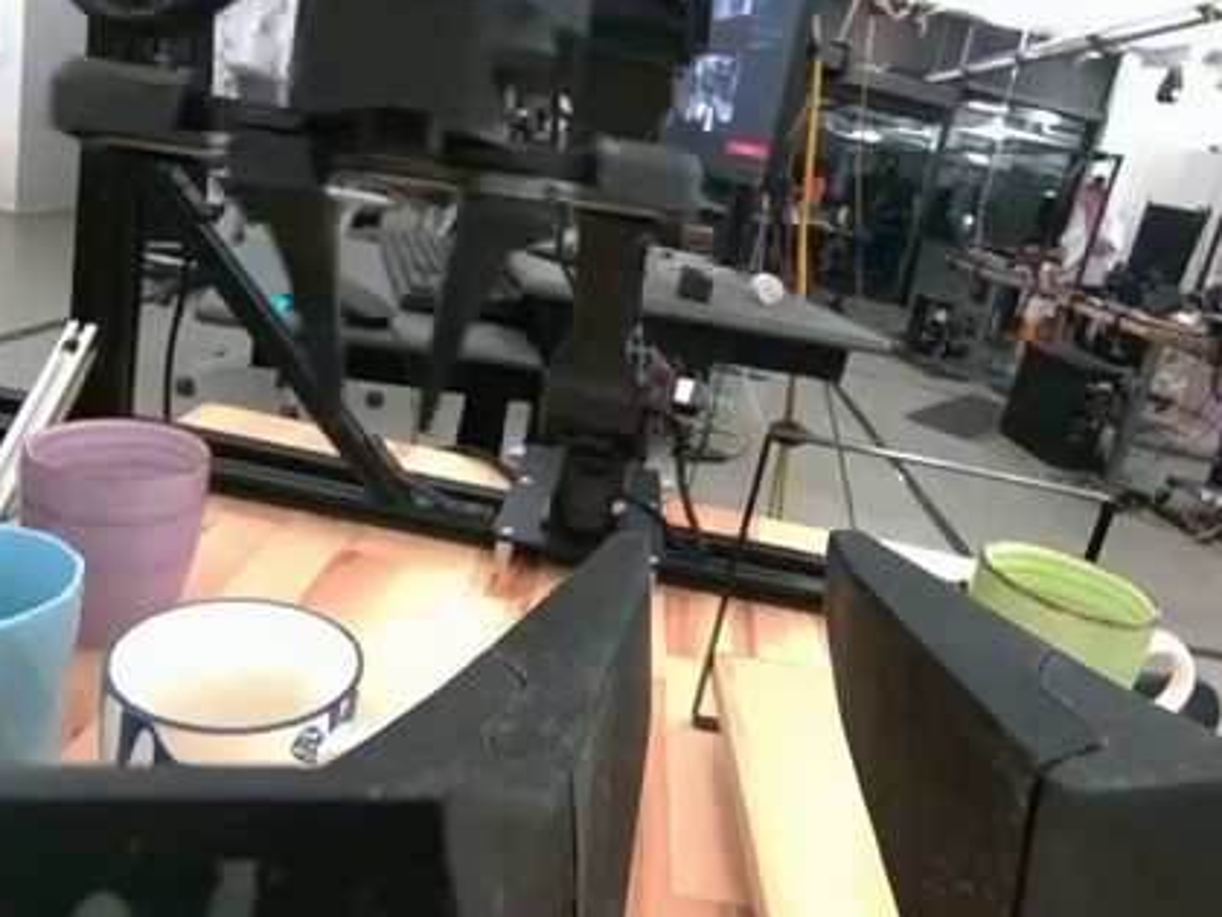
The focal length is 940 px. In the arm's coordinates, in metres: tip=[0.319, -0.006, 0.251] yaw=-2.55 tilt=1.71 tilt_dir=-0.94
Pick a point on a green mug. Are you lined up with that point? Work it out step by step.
Green mug: pixel (1077, 606)
Going straight down, the gripper lands: below the picture
Offset right in the picture ≈ 0.210 m
Offset up in the picture ≈ 0.301 m
Picture right, in the arm's axes = (cos(yaw), sin(yaw)) = (cos(-2.55), sin(-2.55)) = (-0.830, -0.558)
Picture up, in the arm's axes = (-sin(yaw), cos(yaw)) = (0.558, -0.830)
Move = offset right × picture right + offset up × picture up = 0.210 × (-0.830, -0.558) + 0.301 × (0.558, -0.830) = (-0.006, -0.367) m
Goal = tip + move = (0.319, -0.006) + (-0.006, -0.367) = (0.313, -0.373) m
Length of the move = √((-0.006)² + (-0.367)²) = 0.367 m
Lined up (within 0.02 m)? 0.367 ≥ 0.02, so no
